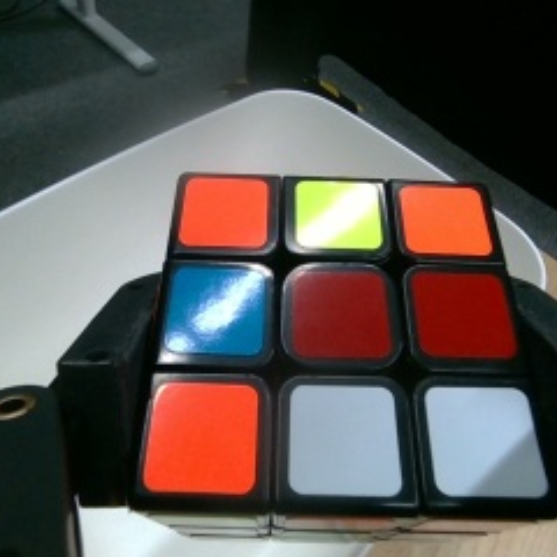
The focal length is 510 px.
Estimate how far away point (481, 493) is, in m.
0.068
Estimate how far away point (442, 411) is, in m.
0.074
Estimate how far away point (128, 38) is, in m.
1.712
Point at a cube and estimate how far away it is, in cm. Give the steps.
Location: (344, 340)
Edge pixels: (146, 351), (527, 362)
Apparent span = √((527 - 146)² + (362 - 351)²) = 381 px
Actual span ≈ 6.0 cm
Depth = focal length · actual span / apparent span = 510 · 6.0 / 381 = 8.0 cm
